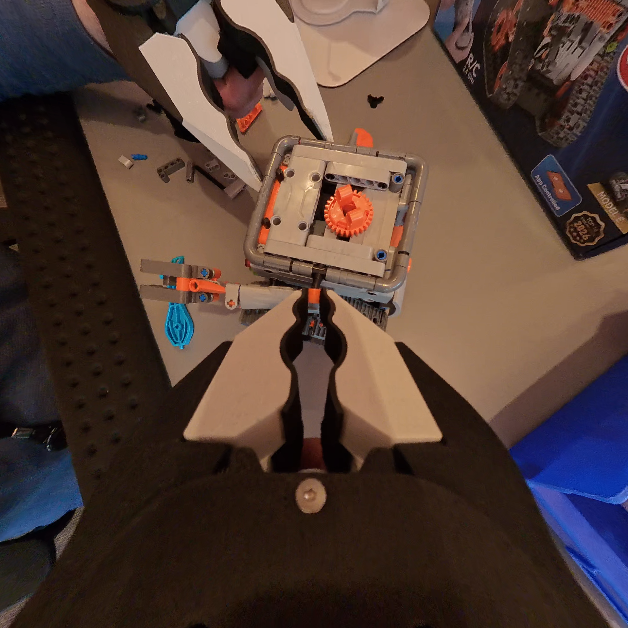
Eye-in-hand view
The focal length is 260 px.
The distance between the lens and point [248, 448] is 6.0cm.
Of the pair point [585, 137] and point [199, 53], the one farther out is point [585, 137].
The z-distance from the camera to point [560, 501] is 17.2cm.
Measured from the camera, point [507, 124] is 26.5cm away.
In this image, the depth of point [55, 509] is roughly 34.0cm.
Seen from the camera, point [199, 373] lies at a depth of 8.1cm.
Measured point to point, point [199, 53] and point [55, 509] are 52.4cm apart.
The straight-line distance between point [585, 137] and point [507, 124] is 7.9cm.
